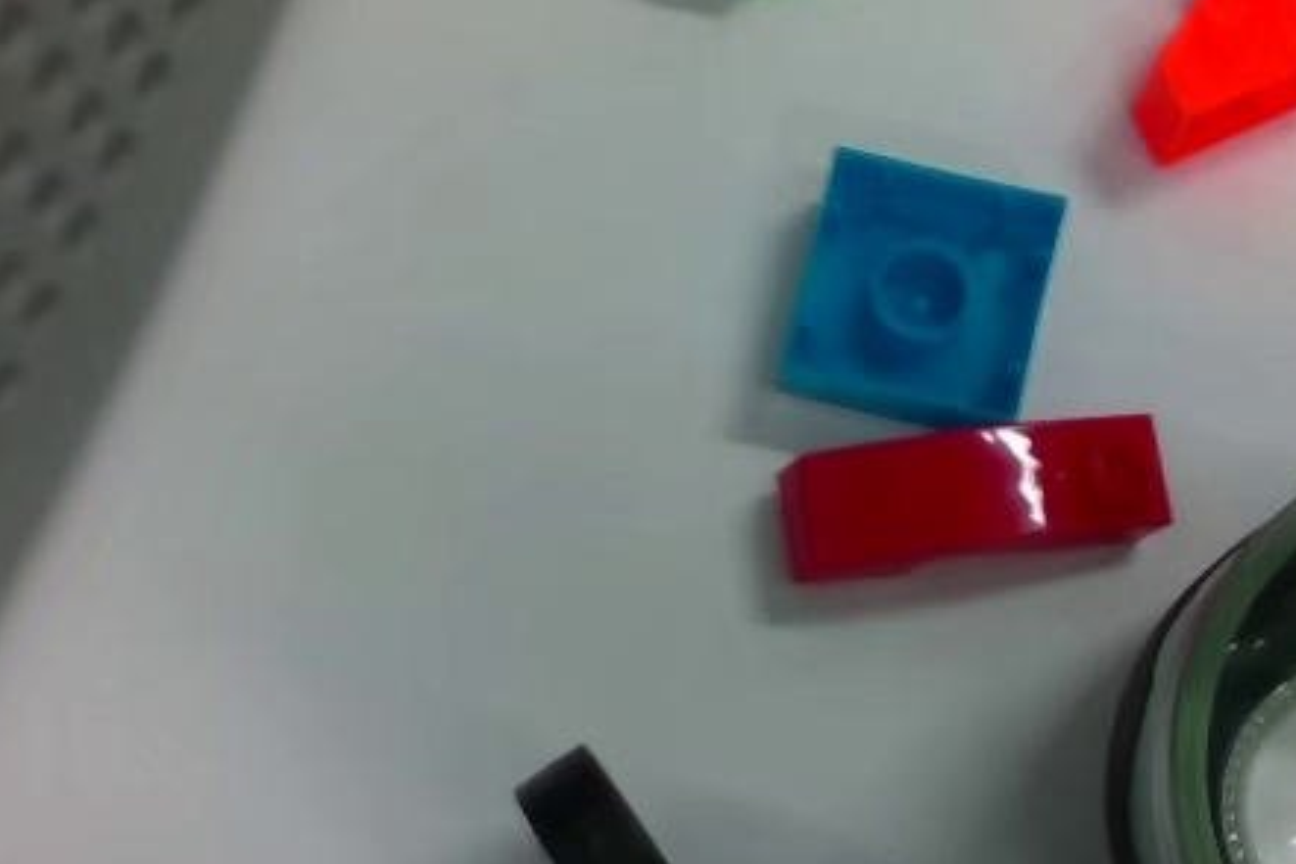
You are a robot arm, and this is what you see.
1. How far off is the blue block at x=921, y=286 from whoever took this picture?
Around 240 mm.
2. For a two-finger grasp, how wide is the blue block at x=921, y=286?
Around 32 mm.
